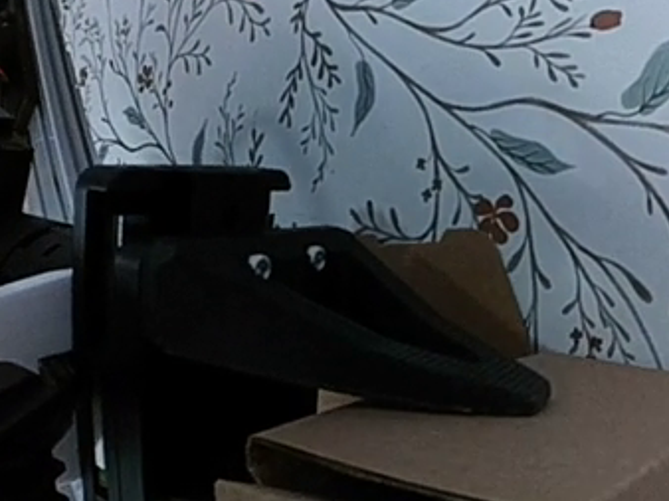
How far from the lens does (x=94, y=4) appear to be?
41.6cm

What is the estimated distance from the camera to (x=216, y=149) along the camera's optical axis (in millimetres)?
299

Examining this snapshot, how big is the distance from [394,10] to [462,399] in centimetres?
15.5

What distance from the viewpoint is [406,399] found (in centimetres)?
12.1

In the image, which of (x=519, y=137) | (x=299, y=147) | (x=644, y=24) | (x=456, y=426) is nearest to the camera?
(x=456, y=426)

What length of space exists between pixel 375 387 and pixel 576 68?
4.41 inches

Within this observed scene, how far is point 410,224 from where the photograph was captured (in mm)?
218

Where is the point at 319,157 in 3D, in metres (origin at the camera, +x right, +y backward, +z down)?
(-0.006, -0.251, -0.035)

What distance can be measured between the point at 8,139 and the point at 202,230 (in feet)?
0.394

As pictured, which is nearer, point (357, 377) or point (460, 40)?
point (357, 377)

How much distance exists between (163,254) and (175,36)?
0.236m

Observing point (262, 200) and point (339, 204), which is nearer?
point (262, 200)

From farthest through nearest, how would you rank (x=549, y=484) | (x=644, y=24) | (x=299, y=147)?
(x=299, y=147), (x=644, y=24), (x=549, y=484)

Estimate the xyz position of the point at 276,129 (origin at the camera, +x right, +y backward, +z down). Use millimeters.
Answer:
(-24, -270, -48)

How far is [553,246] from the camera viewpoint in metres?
0.182

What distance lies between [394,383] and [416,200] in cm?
10.5

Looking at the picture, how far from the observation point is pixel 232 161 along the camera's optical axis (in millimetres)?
291

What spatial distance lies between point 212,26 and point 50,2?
0.852 ft

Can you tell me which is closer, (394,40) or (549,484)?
(549,484)

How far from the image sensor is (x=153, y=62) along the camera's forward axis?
0.349 metres

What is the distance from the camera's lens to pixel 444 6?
21.2 cm

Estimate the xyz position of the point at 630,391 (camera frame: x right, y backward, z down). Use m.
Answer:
(0.062, -0.131, 0.030)

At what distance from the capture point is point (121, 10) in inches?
15.09
